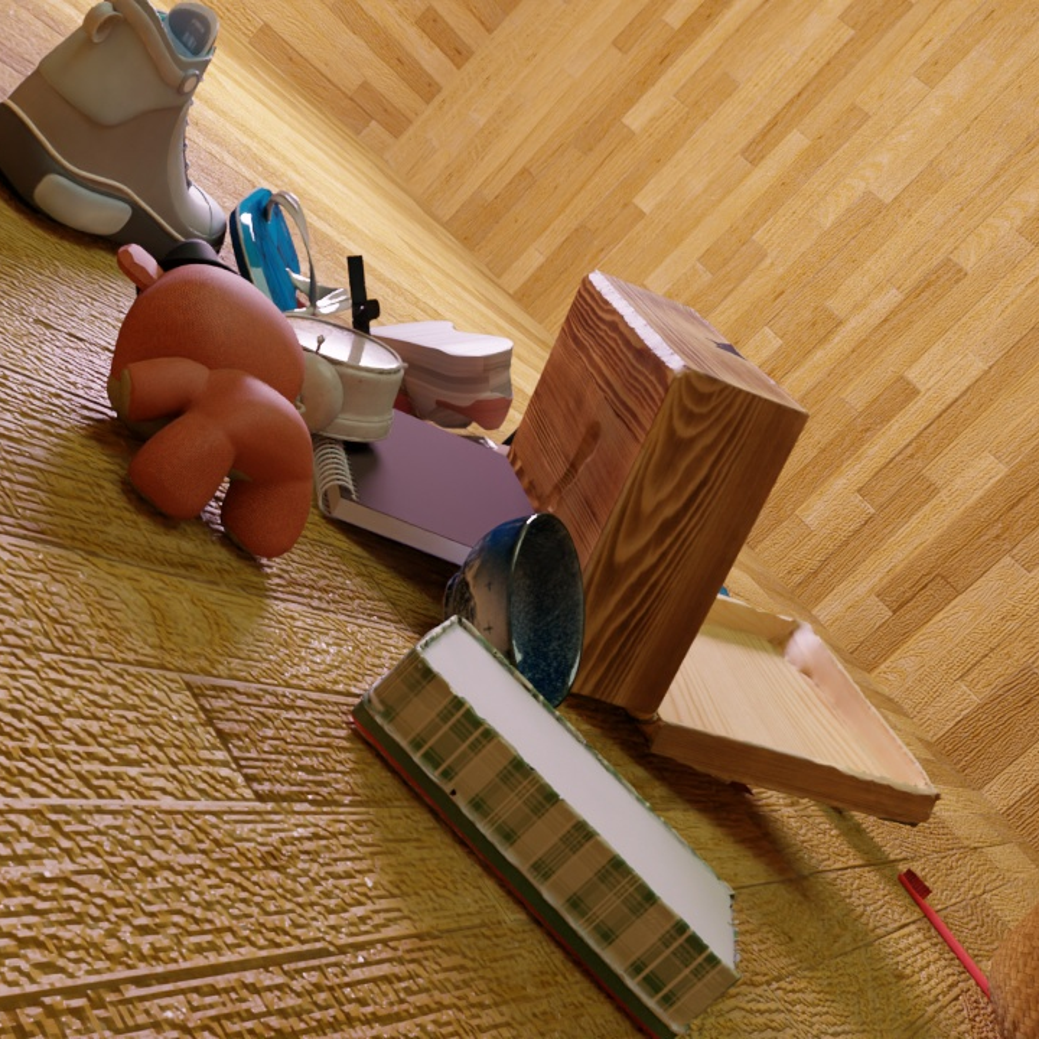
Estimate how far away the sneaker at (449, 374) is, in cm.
123.0
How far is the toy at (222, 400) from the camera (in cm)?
65.6
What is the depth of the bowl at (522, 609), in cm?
77.3
